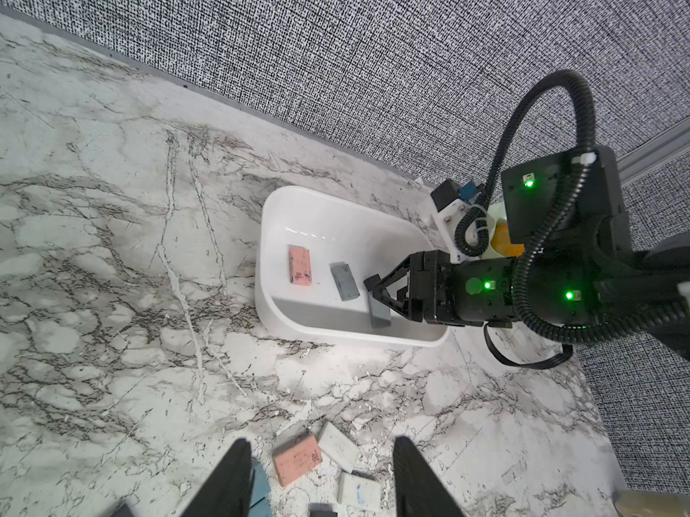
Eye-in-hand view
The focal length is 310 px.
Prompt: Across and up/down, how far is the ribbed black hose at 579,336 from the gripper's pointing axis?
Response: right 16.1 cm, down 2.7 cm

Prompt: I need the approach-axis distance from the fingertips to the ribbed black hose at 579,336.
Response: 9.0 cm

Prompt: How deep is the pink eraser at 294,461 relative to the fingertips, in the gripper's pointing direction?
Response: 11.6 cm

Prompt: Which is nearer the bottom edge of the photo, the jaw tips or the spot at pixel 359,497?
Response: the spot at pixel 359,497

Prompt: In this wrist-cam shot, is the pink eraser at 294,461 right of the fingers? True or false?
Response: false

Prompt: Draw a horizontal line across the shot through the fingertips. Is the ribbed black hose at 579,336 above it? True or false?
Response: true

